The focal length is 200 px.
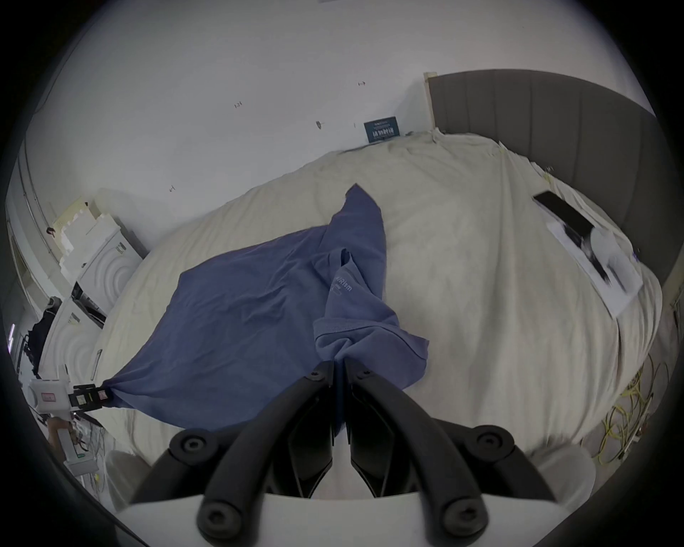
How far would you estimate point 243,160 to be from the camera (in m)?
0.90

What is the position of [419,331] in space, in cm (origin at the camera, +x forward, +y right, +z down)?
(21.4, 8.8, 6.5)

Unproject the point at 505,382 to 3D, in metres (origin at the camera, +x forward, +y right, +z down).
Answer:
(0.140, 0.163, 0.109)

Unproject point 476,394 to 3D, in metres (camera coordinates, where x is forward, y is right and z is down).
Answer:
(0.147, 0.131, 0.118)

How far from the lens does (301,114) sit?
0.79 metres

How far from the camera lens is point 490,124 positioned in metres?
0.42

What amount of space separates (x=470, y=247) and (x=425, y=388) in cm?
20.9

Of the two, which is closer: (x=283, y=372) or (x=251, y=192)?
(x=283, y=372)

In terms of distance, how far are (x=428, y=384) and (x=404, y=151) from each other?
0.71m

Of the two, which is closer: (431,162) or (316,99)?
(431,162)

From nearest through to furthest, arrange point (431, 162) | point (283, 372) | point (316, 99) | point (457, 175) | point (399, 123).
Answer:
1. point (283, 372)
2. point (457, 175)
3. point (431, 162)
4. point (316, 99)
5. point (399, 123)

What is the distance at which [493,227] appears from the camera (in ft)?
0.88

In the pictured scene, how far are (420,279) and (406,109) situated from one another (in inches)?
41.52

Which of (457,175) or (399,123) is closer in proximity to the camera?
(457,175)

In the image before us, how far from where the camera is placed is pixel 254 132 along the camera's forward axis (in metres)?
0.81

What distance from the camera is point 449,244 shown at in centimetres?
27.9

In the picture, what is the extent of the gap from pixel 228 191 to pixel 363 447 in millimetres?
1283

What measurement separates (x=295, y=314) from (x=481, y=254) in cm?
27.9

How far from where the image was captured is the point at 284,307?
0.28 m

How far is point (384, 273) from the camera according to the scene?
10.92 inches

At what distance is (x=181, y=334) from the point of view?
0.31m

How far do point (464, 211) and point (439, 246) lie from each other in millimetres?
107

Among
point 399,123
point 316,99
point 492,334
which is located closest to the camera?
point 492,334
